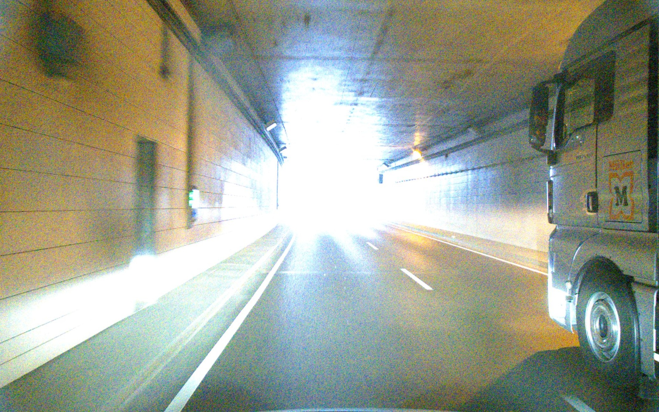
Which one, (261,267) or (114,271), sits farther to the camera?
(261,267)

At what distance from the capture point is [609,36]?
197 inches

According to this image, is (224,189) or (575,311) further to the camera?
(224,189)

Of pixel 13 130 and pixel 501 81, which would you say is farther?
pixel 501 81

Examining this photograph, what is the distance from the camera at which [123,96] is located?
252 inches

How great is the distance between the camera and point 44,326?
15.1 feet

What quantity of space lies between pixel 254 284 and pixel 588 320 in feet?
22.0

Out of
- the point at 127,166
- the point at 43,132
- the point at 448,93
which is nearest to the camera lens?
the point at 43,132

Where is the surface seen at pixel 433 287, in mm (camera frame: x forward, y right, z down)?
(10239, 1823, 1493)

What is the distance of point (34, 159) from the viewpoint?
440 cm

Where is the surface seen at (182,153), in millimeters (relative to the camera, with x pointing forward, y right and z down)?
(9132, -2521, -777)

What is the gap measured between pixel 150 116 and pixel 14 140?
10.8 ft

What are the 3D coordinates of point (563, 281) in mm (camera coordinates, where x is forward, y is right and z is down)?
(5830, 2408, 784)

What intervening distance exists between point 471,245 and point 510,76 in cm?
743

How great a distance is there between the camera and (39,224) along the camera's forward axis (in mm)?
4504

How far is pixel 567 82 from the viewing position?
5.88 metres

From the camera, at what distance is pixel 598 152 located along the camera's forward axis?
509 cm

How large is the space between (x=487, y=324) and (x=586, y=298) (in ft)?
6.42

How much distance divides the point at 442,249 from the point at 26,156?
1537 cm

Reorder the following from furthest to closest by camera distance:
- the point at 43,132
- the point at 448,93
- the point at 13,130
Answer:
1. the point at 448,93
2. the point at 43,132
3. the point at 13,130

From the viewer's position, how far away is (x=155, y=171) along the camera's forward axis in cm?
834

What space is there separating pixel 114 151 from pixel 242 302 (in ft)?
10.9

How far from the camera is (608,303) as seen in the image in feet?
15.9
